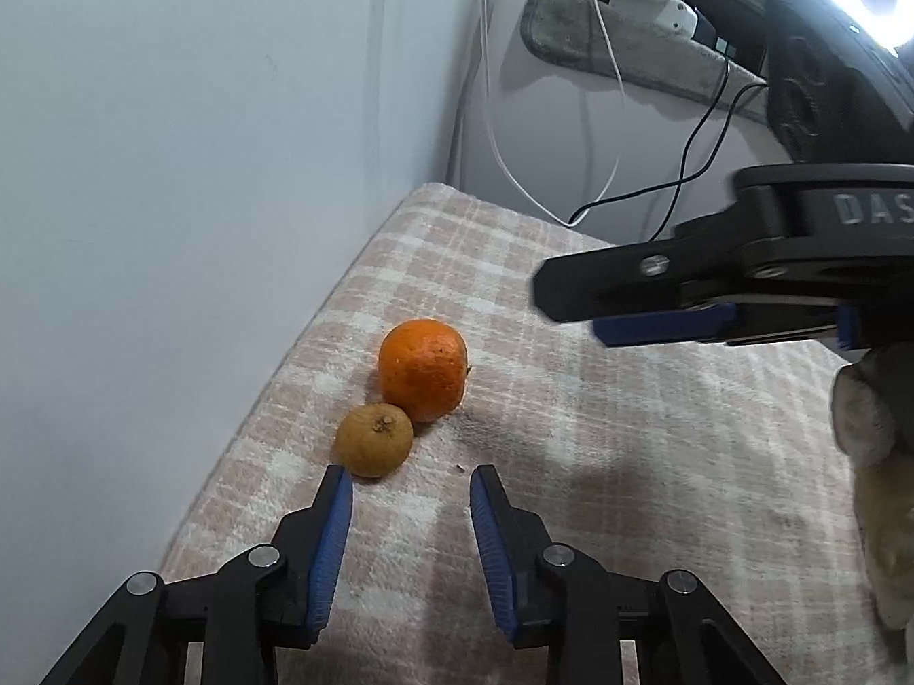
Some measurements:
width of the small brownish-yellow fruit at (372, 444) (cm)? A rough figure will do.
About 3 centimeters.

